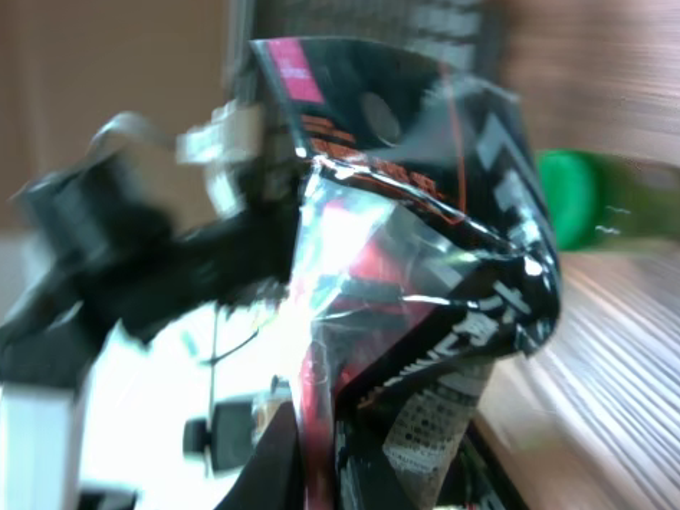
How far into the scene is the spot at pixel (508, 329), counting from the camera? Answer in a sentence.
Relative to the camera, the spot at pixel (508, 329) sits at a depth of 112 mm.
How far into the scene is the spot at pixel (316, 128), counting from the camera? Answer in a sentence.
Relative to the camera, the spot at pixel (316, 128) sits at a depth of 129 mm.
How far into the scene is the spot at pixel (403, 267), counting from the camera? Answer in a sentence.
Relative to the camera, the spot at pixel (403, 267) sits at a depth of 112 mm.
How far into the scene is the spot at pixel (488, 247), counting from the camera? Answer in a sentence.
Relative to the camera, the spot at pixel (488, 247) sits at a depth of 114 mm.
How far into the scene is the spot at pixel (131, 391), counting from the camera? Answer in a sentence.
Relative to the camera, the spot at pixel (131, 391) sits at a depth of 2625 mm.
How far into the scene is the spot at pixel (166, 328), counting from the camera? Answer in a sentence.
Relative to the camera, the spot at pixel (166, 328) sits at a depth of 312 mm.
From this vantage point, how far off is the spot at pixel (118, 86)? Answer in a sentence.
The distance between the lens and the spot at pixel (118, 86) is 781 mm.
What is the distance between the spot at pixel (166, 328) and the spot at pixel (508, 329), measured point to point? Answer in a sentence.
The Euclidean distance from the spot at pixel (166, 328) to the spot at pixel (508, 329) measures 257 mm.
